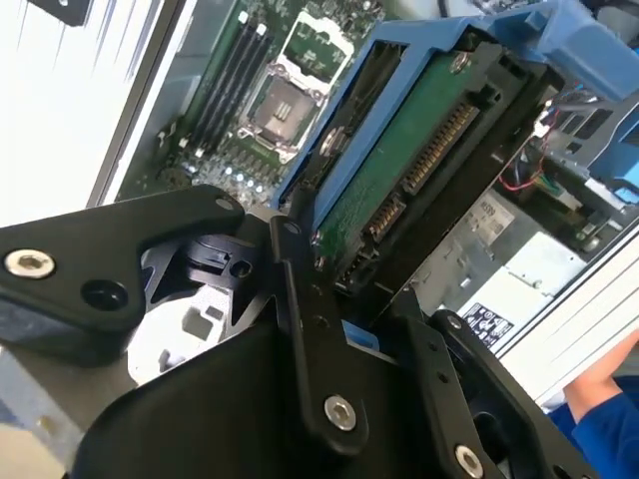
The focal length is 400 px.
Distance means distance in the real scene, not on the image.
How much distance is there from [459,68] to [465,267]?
339mm

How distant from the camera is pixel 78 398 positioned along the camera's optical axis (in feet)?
0.20

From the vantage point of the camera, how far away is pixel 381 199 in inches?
4.30

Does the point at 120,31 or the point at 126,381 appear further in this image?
the point at 120,31

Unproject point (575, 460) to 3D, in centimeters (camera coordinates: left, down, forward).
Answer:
(-5.6, 4.8, 8.5)

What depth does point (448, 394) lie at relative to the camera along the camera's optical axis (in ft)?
0.27

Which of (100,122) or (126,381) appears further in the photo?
(100,122)

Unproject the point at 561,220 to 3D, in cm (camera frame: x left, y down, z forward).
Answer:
(-24.7, -1.8, 39.7)

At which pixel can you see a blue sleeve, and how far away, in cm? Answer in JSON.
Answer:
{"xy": [604, 430], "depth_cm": 72.4}

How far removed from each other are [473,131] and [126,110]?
295 mm

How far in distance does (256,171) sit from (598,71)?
42.9cm

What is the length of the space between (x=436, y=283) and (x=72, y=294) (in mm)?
420

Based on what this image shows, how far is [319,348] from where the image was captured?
3.02 inches

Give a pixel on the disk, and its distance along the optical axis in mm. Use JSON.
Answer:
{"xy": [399, 170], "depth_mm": 107}

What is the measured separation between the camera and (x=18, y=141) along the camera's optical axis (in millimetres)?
505

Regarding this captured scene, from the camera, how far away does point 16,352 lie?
61 millimetres

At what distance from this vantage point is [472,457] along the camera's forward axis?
0.235 feet

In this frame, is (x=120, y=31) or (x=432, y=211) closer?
(x=432, y=211)

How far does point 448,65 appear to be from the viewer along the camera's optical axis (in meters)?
0.11
